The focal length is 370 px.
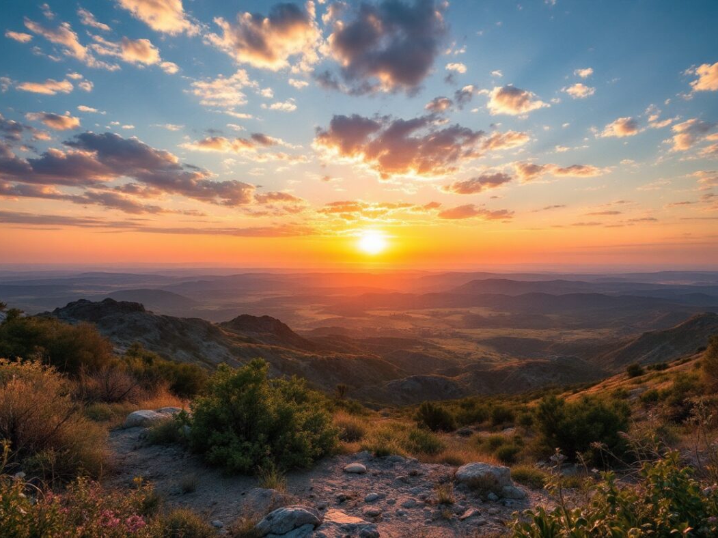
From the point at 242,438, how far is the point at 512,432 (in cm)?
1219

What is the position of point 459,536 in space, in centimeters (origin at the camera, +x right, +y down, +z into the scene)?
(138, 367, 506)

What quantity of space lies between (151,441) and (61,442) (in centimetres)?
219

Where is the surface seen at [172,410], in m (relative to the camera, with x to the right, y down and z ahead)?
(-5.08, 3.89, 10.32)

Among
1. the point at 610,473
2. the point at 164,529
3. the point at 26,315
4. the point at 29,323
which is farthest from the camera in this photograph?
the point at 26,315

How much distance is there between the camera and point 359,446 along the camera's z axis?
8644 millimetres

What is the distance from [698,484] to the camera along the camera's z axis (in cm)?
276

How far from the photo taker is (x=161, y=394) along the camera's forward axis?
42.3 ft

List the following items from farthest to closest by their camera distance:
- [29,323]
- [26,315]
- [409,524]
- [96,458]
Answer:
[26,315] > [29,323] > [96,458] > [409,524]

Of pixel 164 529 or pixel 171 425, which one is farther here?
pixel 171 425

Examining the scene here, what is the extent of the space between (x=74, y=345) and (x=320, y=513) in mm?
13644

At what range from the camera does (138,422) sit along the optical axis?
933 centimetres

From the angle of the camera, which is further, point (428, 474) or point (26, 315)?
point (26, 315)

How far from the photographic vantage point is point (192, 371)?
53.4ft

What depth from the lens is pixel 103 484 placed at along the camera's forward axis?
6138mm

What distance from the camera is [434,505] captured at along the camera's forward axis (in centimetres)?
595

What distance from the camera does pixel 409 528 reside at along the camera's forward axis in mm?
5254

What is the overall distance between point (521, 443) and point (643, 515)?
10105 millimetres

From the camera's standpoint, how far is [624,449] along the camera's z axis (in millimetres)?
8676

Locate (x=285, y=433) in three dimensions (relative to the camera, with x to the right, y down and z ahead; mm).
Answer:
(-1471, 3310, 7515)

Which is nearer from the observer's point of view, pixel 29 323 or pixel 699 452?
pixel 699 452

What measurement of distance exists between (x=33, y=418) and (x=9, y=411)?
1.13 ft

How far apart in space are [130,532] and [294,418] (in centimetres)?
421
